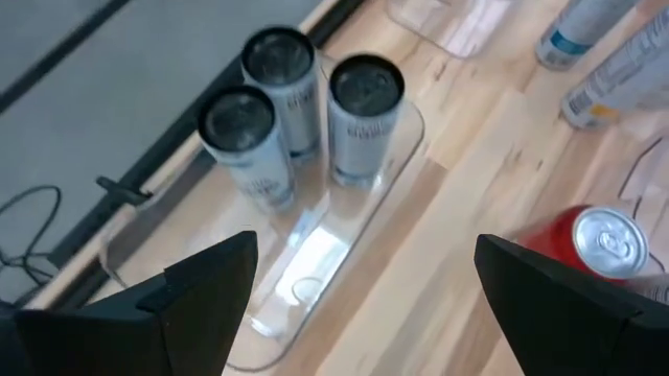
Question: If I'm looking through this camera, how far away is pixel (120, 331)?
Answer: Around 50 mm.

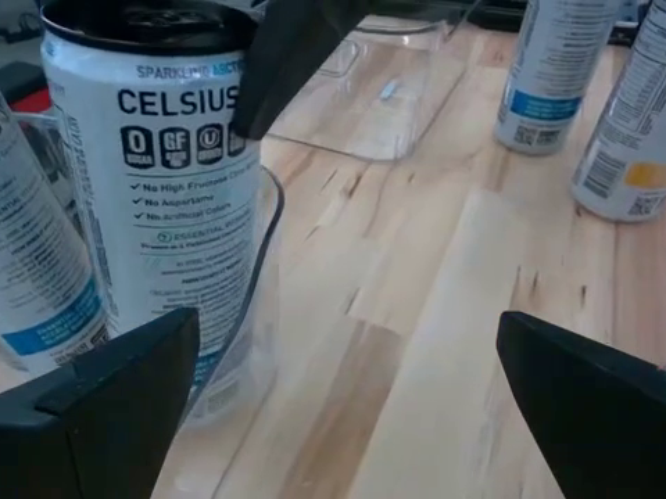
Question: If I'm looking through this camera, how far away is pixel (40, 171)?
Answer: Around 164 mm.

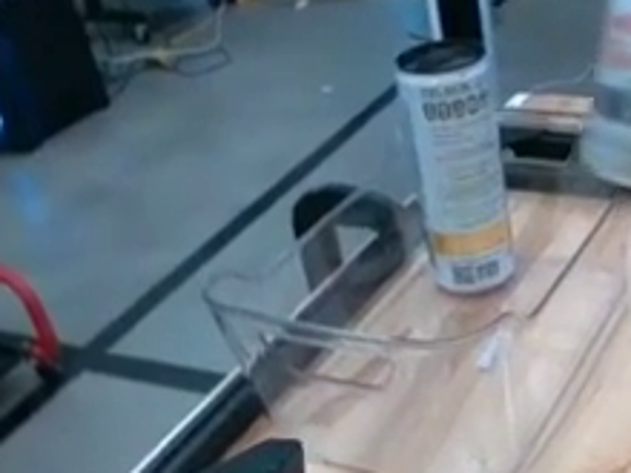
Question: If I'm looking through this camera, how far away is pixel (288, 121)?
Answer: Around 3289 mm.

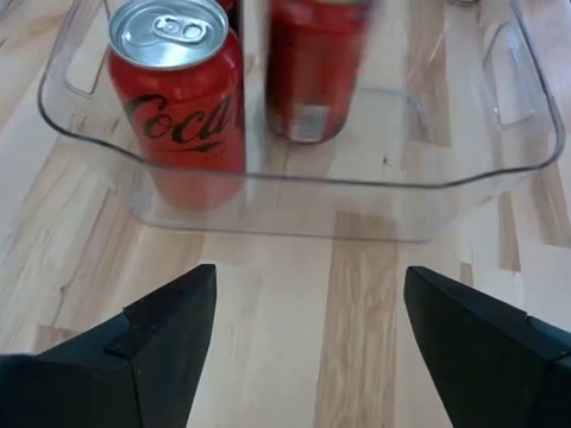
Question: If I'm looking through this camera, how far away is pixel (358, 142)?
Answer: Around 317 mm.

